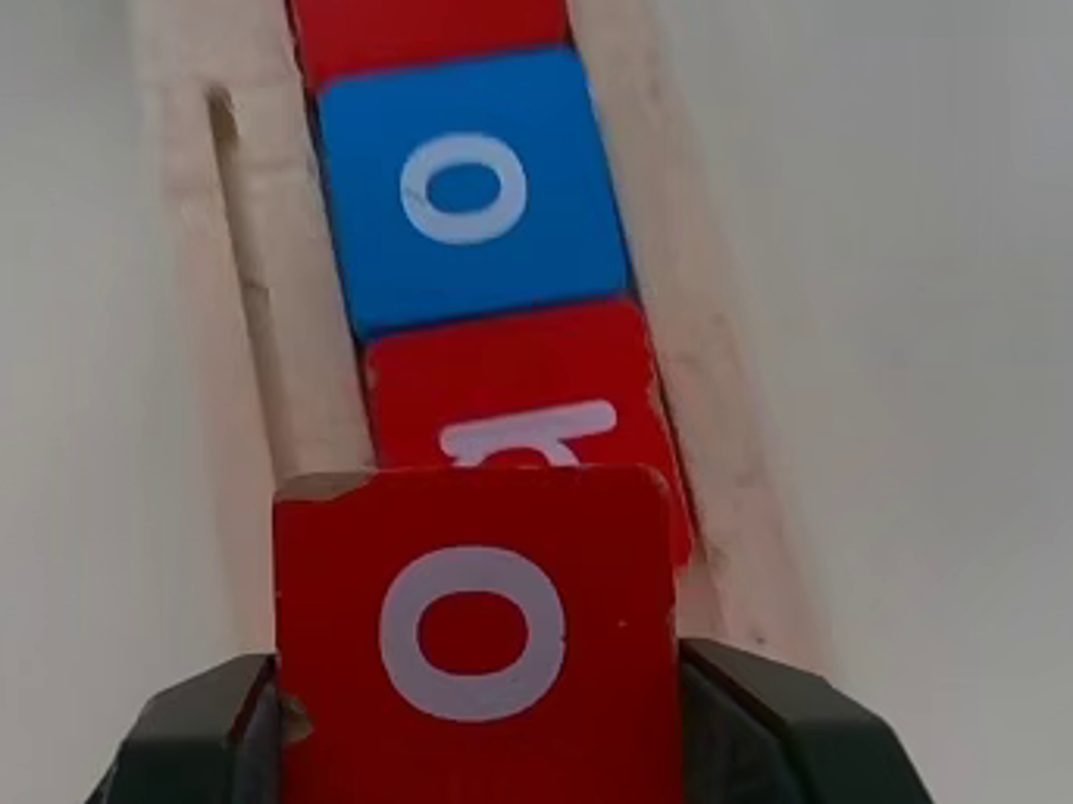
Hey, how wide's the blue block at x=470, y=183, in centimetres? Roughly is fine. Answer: 3cm
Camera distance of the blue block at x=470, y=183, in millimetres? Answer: 137mm
